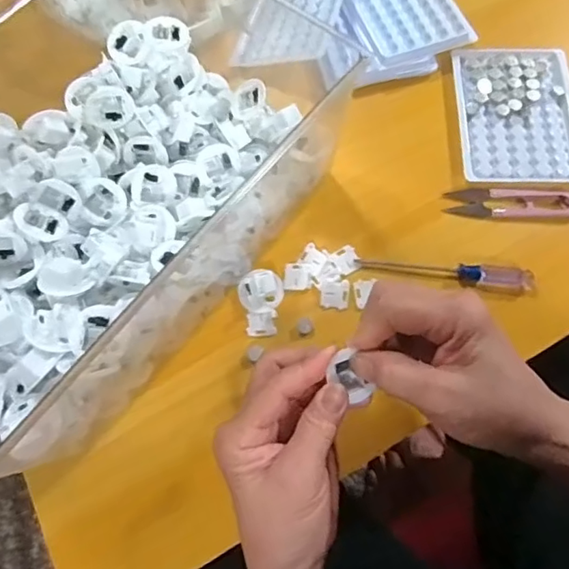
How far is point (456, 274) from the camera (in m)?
0.394
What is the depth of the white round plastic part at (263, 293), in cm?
39.7
